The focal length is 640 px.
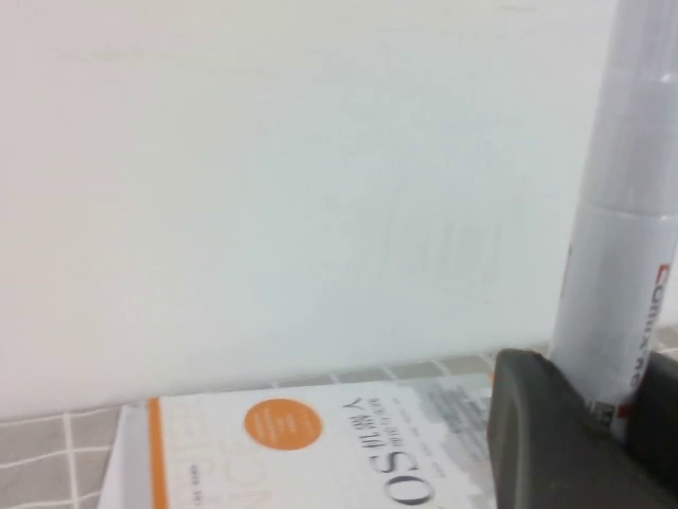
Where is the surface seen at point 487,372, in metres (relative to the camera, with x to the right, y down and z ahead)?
(0.130, 0.092, 0.540)

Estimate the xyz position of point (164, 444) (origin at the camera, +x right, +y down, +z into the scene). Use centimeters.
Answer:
(-10.3, 11.2, 39.9)

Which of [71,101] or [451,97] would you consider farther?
[451,97]

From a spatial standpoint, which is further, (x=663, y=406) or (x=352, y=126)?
(x=352, y=126)

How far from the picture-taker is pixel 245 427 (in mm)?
422

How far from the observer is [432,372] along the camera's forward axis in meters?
0.529

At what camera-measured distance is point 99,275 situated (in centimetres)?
41.5

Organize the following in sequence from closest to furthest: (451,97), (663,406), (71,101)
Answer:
(663,406)
(71,101)
(451,97)

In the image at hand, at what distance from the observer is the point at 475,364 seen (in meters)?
0.556

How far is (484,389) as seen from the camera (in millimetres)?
494

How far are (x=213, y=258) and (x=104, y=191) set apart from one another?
8.4 cm

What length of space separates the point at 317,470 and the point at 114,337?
0.165m

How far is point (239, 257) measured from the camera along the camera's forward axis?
1.460 ft

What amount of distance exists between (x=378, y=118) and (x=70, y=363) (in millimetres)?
266

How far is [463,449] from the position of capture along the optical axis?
42.4 centimetres

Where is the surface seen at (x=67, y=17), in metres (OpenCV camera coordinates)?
(-0.139, -0.129, 0.339)

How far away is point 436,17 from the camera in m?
0.417

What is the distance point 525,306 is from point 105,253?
1.180ft

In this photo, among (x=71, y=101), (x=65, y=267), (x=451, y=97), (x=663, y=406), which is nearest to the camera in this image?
(x=663, y=406)

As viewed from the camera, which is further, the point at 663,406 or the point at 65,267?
the point at 65,267

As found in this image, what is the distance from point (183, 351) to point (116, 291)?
0.229 ft

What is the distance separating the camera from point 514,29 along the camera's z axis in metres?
0.443

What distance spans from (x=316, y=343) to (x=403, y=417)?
95mm
